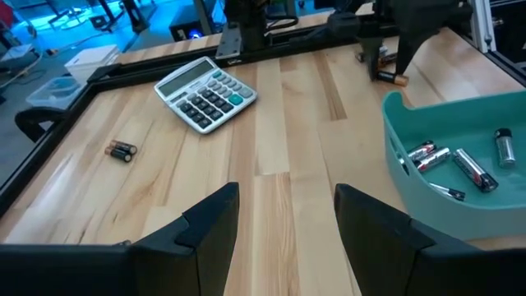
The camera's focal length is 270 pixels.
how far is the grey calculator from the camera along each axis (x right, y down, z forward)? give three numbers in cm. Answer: (-11.3, -10.3, 45.8)
